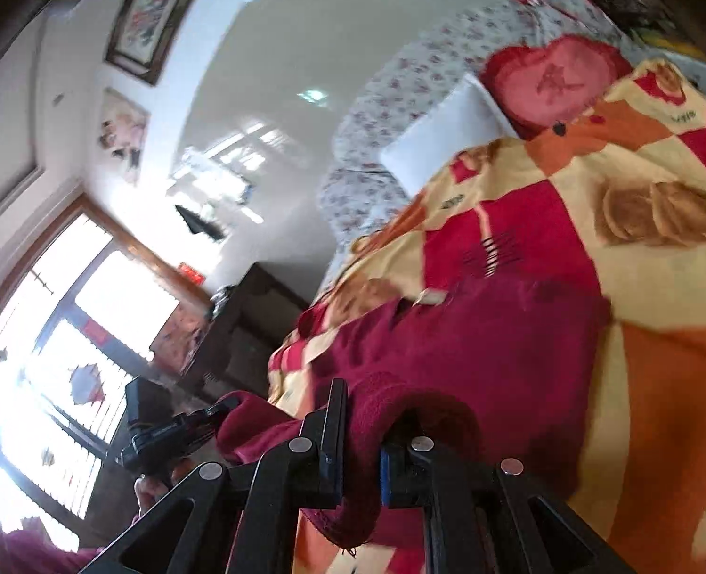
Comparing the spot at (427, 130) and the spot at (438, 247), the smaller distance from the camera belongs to the spot at (438, 247).
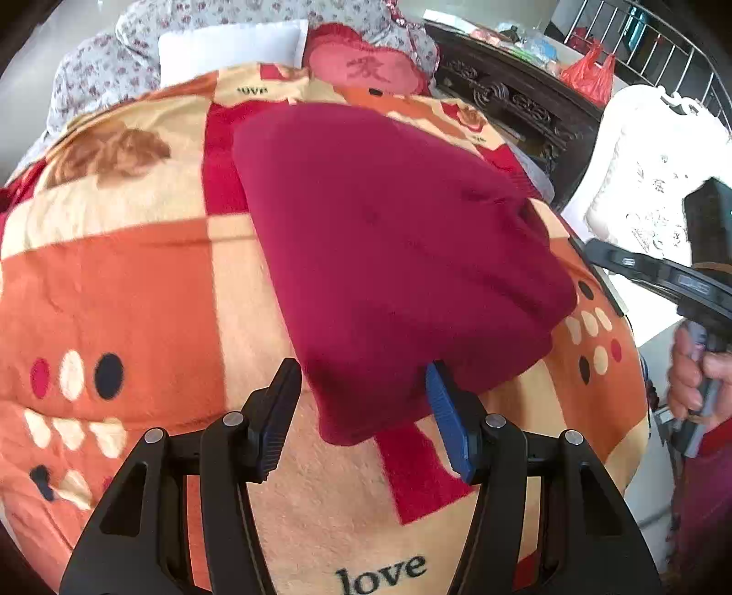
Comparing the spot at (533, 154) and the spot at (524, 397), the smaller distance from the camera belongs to the spot at (524, 397).
